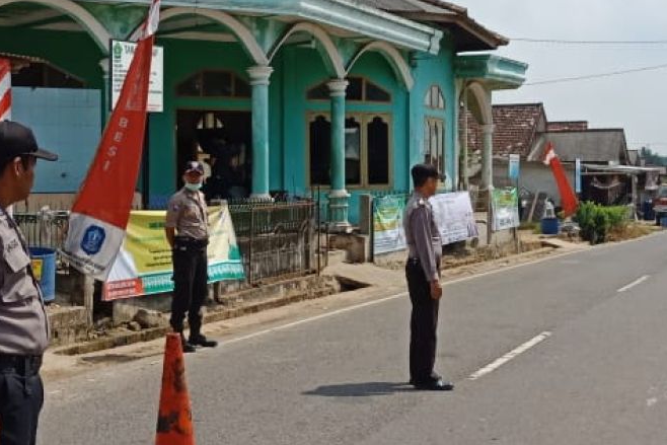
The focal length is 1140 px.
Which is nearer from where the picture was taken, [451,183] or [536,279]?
[536,279]

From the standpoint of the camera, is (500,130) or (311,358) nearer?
(311,358)

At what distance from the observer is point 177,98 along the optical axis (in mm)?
22302

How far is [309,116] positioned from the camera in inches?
957

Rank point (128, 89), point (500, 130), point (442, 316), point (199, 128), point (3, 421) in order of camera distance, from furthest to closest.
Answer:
1. point (500, 130)
2. point (199, 128)
3. point (442, 316)
4. point (128, 89)
5. point (3, 421)

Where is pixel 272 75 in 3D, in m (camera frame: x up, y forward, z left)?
(3.03, 23.43, 1.26)

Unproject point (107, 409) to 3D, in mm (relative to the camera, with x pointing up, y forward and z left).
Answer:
(-1411, 8655, 1707)

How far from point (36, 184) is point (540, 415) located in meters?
11.6

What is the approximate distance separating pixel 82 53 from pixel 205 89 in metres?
2.76

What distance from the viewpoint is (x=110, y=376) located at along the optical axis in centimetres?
1021

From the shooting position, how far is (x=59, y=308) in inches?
482

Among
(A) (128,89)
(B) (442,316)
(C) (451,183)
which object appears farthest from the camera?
(C) (451,183)

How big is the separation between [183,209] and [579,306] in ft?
20.7

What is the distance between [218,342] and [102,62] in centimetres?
733

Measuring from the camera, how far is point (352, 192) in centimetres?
2466

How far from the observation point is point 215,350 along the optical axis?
1170 centimetres

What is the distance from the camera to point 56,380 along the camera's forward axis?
33.2ft

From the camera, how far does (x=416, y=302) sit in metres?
9.50

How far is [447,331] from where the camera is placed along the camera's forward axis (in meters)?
12.9

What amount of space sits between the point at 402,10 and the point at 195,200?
13657 mm

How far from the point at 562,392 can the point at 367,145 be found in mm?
16241

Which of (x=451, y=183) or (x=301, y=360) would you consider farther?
(x=451, y=183)

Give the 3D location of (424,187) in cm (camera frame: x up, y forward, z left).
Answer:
(29, 941, -74)
